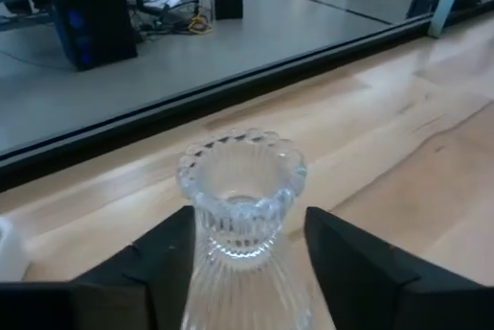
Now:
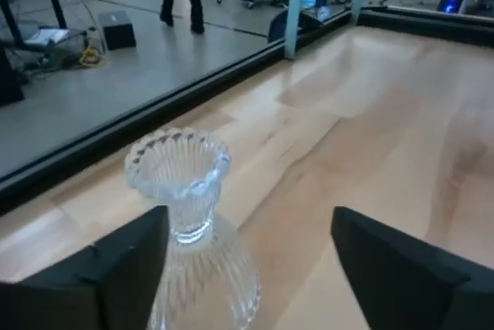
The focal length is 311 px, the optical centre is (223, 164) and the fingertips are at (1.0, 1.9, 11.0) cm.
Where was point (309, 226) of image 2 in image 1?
[441, 200]
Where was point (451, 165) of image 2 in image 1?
out of view
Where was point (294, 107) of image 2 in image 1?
[435, 84]
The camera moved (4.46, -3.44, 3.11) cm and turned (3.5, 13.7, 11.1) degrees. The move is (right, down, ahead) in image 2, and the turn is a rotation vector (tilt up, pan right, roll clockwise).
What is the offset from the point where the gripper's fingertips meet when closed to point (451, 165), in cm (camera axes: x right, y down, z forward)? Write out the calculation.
Same point in image 1: out of view, so can't triangulate
Estimated depth ~ 27.2 cm
Right of the camera ~ 20.2 cm
Down from the camera ~ 0.0 cm
Offset = (right, down, depth) - fingertips = (20.2, 0.0, 27.2) - (1.0, 1.9, 11.0) = (19.2, -1.9, 16.2) cm
Between the fingers? no
